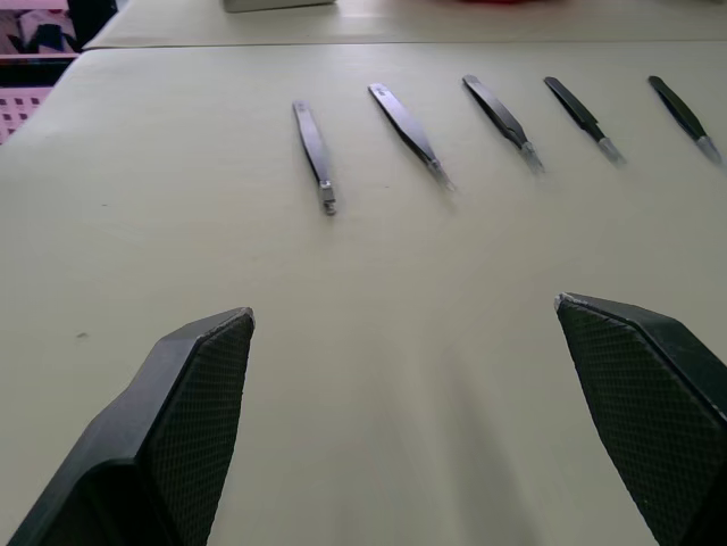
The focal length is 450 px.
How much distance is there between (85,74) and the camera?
324 millimetres

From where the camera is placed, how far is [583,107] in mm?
291

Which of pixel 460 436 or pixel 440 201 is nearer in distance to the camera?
pixel 460 436

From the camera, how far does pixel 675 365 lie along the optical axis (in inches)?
2.53

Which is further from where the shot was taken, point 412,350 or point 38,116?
point 38,116

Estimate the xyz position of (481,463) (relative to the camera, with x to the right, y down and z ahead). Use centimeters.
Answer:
(3.6, 5.9, 13.8)

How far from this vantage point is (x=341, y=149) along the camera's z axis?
0.843 feet

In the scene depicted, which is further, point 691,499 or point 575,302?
point 575,302

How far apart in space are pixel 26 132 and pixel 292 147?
16.2 cm

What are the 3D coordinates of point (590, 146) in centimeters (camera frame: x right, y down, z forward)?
(13.5, -7.5, 26.5)

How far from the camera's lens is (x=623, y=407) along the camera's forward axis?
77 millimetres

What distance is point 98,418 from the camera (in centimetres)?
6.1

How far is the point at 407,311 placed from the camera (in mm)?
177

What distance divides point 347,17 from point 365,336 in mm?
355

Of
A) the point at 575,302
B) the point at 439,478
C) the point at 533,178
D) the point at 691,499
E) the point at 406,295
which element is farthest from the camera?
the point at 533,178

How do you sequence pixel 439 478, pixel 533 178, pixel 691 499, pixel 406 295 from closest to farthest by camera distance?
pixel 691 499, pixel 439 478, pixel 406 295, pixel 533 178

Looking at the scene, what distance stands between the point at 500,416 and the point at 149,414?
11.9cm

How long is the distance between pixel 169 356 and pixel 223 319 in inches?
0.79

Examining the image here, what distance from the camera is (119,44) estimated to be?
361mm

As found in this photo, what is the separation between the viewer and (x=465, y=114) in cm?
28.8

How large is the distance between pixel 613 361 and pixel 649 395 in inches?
0.44

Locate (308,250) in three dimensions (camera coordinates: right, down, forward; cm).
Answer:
(-2.5, -1.0, 20.0)

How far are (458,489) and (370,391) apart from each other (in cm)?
4.1
